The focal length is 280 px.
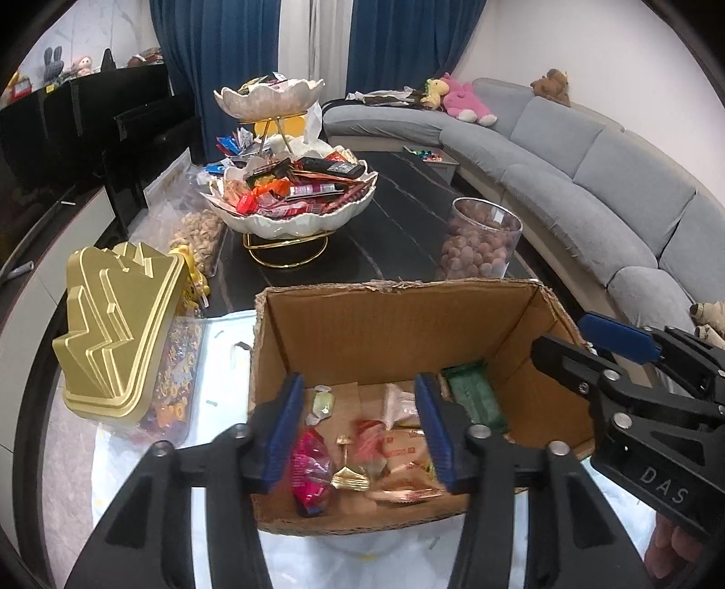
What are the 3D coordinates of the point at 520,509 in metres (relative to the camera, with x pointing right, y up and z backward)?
(0.168, -0.209, -0.197)

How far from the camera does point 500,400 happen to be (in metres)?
0.271

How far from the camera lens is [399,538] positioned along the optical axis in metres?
0.188

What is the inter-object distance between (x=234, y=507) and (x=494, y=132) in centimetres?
231.2

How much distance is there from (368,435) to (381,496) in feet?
0.206

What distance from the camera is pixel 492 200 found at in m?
1.223

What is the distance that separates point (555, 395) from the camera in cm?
19.0

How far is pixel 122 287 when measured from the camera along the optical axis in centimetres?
18.6

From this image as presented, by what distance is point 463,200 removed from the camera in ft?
1.104

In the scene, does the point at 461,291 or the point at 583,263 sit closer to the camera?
the point at 461,291

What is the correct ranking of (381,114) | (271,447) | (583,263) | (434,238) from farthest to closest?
(381,114)
(583,263)
(434,238)
(271,447)

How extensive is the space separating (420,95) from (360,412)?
232.5 cm

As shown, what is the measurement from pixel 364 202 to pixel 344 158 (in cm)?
14.2

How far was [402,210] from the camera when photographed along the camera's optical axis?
22.73 inches

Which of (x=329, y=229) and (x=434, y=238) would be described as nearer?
(x=329, y=229)

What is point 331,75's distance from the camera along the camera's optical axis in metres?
1.745

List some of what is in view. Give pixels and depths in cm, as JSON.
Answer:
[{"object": "open box", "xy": [390, 335], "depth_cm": 22.8}, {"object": "green bar", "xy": [474, 399], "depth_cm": 26.4}, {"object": "two-tier bowl stand", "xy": [290, 190], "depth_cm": 36.1}, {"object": "gold-wrapped sweet", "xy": [347, 476], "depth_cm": 21.5}, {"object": "dark desk", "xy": [394, 227], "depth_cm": 52.4}, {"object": "pink pack", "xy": [311, 471], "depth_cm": 18.6}]

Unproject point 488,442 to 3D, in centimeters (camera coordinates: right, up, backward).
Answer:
(3.7, -3.9, -6.8)
